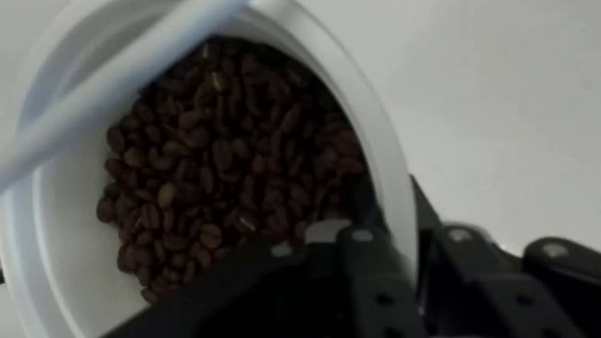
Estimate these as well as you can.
> Can you estimate how far the beans at (222,161) is from point (382,268) in inches?
3.4 inches
> The beans at (222,161) is it farther from camera than point (508,290)? True or false?
true
> In this picture, how far from the camera is point (171,140) in inches?
7.5 inches
> Of point (556,122) and point (382,268), which lies nearer to the camera?
point (382,268)
> Say whether point (531,217) sits closer to the lens than point (261,46) does. True or false?
false
> What is the distance between point (171,140) and point (531,217), measured point to point in inches?
5.3 inches
